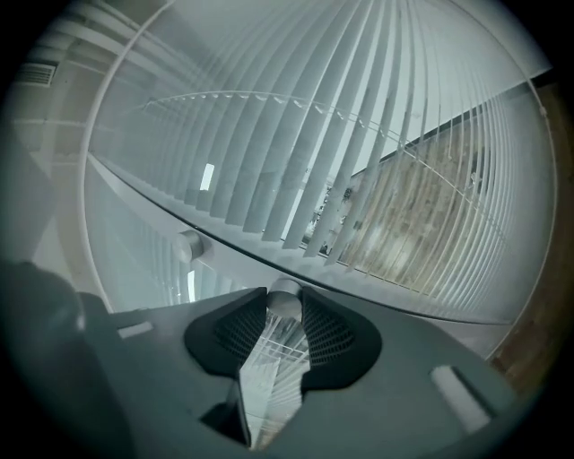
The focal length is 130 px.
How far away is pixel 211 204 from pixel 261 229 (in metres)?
0.056

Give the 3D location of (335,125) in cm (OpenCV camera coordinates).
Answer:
(3.6, -7.5, 8.3)

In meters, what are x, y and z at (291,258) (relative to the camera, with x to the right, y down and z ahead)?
(0.003, 0.028, 0.115)

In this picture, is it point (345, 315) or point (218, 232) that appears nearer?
point (345, 315)

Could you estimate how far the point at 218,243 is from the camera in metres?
0.119

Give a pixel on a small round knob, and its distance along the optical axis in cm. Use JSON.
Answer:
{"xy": [285, 291], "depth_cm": 10.6}

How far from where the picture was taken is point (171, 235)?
0.433ft

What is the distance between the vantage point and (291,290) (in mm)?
107

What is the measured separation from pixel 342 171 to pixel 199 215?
0.445 ft

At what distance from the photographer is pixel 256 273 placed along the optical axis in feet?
0.388

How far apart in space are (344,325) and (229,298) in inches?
2.72

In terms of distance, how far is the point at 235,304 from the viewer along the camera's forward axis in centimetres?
7.2

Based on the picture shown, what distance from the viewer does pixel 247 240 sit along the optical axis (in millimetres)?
117

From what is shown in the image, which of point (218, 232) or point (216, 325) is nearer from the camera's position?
point (216, 325)

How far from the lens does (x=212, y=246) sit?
0.120 m

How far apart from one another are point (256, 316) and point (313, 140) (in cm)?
13.9

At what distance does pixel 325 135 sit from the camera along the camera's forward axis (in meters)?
0.087

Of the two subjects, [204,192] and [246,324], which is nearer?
[246,324]
